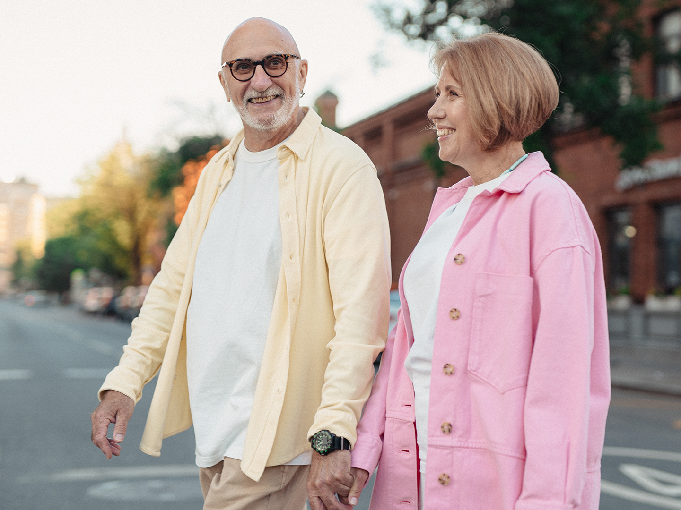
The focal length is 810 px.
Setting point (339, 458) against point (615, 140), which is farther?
point (615, 140)

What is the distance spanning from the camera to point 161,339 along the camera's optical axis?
2.55 metres

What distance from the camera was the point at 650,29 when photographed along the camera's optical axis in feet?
66.9

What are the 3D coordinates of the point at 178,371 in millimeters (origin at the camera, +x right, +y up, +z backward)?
(-491, -354, -2480)

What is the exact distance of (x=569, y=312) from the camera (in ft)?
5.55

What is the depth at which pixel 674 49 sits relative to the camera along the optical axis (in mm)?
18086

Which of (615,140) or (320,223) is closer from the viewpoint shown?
(320,223)

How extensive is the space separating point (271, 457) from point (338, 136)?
96 centimetres

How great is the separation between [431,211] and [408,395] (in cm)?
53

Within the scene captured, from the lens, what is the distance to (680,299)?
18.9m

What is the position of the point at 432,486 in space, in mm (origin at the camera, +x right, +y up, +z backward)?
(217, -547, -1890)

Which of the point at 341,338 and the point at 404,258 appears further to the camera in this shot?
the point at 404,258

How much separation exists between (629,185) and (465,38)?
19963 millimetres

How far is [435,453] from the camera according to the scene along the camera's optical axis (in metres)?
1.89

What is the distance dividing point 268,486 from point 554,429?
862mm

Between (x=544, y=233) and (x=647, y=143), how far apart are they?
47.7 feet

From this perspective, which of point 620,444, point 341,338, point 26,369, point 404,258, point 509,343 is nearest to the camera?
point 509,343

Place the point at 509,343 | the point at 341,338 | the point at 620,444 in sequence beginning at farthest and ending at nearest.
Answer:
the point at 620,444, the point at 341,338, the point at 509,343

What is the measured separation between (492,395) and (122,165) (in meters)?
60.3

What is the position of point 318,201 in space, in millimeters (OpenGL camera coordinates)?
(-62, 152, -2296)

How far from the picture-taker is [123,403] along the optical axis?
2.39 m

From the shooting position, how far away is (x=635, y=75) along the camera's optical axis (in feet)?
56.6

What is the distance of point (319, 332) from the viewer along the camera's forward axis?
2257 mm
